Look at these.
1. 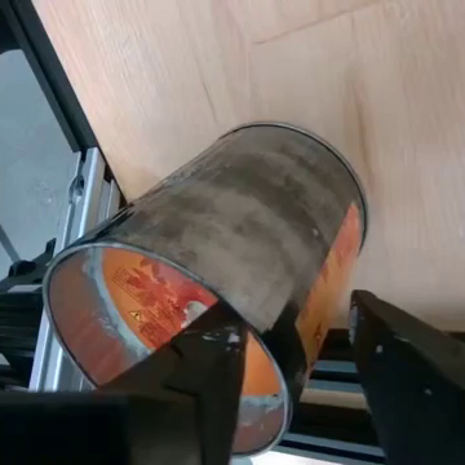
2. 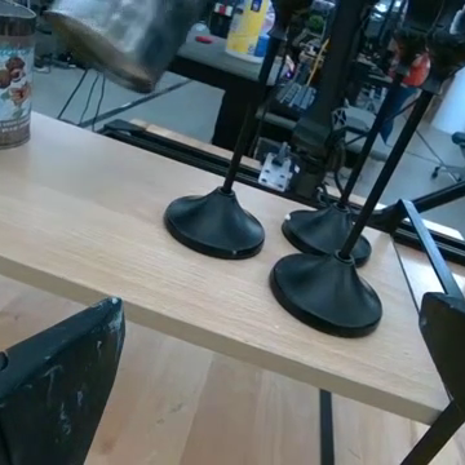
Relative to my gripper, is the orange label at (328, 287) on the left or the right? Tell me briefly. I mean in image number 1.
Confirmed: right.
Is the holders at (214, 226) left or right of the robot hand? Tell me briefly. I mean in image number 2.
Left, as far as I can tell.
